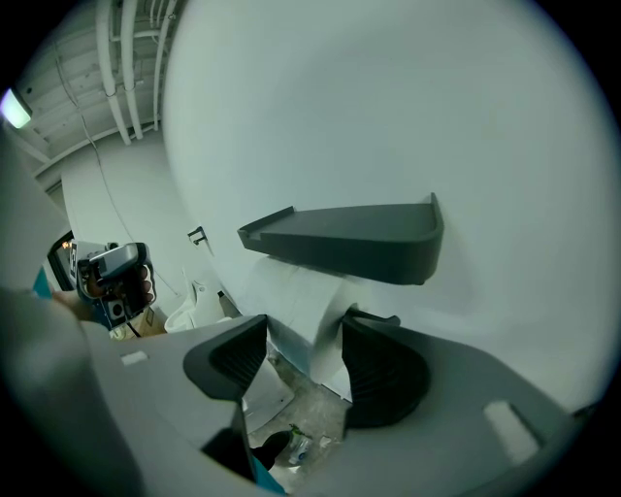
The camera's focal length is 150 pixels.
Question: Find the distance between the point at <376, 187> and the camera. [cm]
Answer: Close to 13.0 cm.

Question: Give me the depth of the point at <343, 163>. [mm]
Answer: The point at <343, 163> sits about 141 mm away.

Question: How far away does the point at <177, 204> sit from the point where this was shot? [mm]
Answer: About 1392 mm from the camera.

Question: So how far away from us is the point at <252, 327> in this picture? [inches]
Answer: 2.9 in, roughly.

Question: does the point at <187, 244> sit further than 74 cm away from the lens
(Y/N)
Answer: Y

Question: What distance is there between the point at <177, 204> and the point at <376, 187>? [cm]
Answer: About 213.8 cm.

